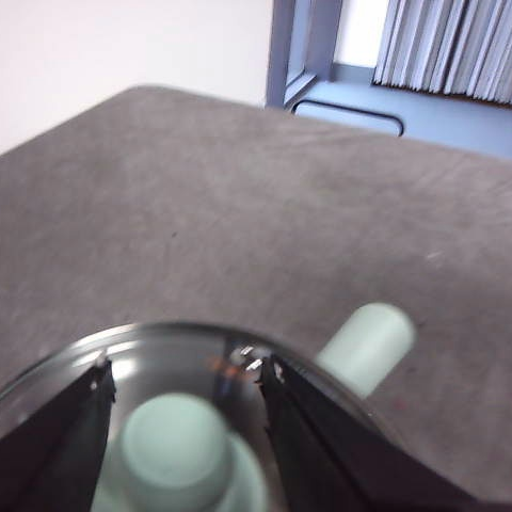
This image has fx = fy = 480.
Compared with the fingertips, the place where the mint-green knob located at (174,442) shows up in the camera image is lower.
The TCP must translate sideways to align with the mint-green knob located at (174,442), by 0.3 centimetres to the left.
